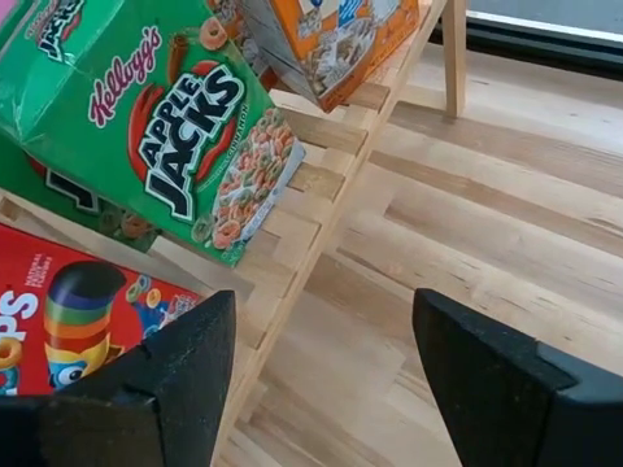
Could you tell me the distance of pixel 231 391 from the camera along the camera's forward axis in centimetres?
19.7

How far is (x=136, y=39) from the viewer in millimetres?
125

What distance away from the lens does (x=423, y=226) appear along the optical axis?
369mm

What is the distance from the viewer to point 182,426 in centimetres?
6.6

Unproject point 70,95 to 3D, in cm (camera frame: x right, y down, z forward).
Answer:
(-6.9, -3.9, 11.5)

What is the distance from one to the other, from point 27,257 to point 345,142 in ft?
0.500

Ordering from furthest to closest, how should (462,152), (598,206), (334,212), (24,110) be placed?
(462,152) → (598,206) → (334,212) → (24,110)

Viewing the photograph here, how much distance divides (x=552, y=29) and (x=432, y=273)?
24.0cm

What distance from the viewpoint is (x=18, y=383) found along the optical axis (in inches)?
5.08

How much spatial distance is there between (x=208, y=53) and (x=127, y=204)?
0.200 ft

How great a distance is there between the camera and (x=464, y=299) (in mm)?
339

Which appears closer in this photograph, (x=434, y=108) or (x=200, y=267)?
(x=200, y=267)

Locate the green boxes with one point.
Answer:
[166, 130]

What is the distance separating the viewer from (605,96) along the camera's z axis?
356 millimetres

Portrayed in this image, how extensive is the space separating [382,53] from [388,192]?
17.9 centimetres

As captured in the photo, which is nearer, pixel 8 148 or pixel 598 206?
pixel 8 148

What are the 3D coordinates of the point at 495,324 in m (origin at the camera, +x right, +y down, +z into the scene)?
(0.035, 0.018, 0.083)

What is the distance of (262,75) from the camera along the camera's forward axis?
0.229 meters
